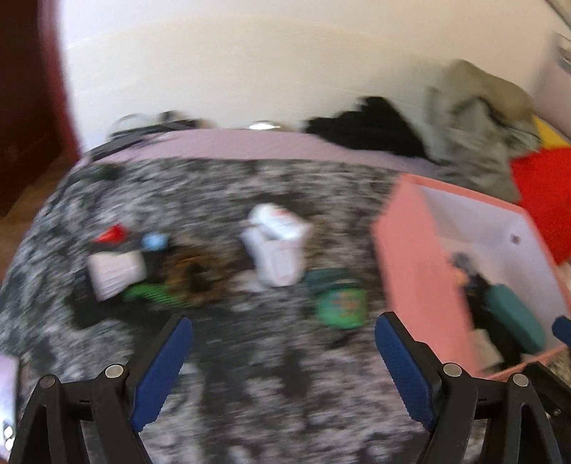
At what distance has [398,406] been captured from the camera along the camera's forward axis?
0.222 metres

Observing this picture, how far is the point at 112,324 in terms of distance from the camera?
0.248 meters

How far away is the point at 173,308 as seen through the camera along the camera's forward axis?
0.932ft

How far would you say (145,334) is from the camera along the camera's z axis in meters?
0.251

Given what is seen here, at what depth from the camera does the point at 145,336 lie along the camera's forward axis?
0.249 metres
